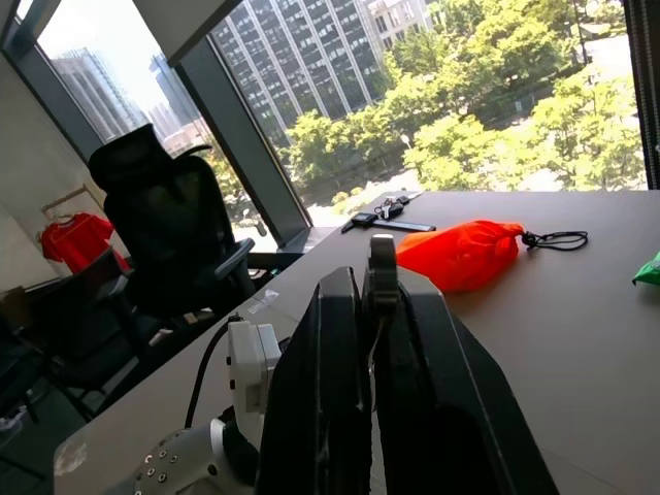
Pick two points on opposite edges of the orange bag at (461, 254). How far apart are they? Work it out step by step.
Real size ≈ 8.3 cm
Endpoints: (456, 225), (469, 290)
Size in pixels = √((469 − 456)² + (290 − 225)²) = 66 px
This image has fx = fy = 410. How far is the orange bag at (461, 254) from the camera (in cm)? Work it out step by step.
Depth = focal length × real size / size in pixels = 410 × 8.3 / 66 = 51.6 cm
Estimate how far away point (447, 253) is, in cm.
51.5
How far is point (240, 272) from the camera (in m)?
1.146
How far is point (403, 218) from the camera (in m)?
0.786
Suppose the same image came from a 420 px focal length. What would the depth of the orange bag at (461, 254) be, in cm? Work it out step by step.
Depth = focal length × real size / size in pixels = 420 × 8.3 / 66 = 52.8 cm
